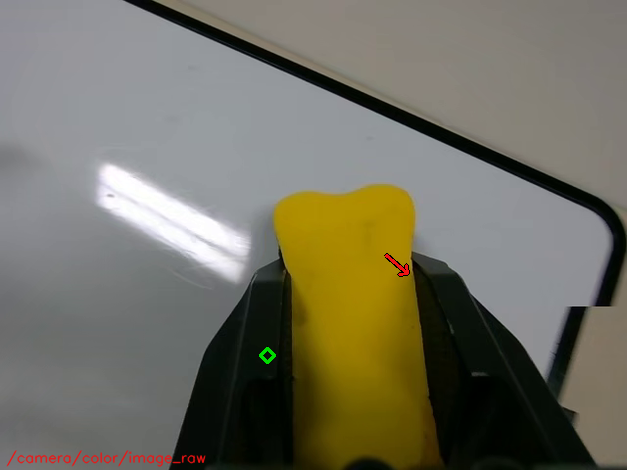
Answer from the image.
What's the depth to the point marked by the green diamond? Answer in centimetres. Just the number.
6.3
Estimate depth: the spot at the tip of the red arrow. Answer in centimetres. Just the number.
8.9
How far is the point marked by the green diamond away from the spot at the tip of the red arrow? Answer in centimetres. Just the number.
4.1
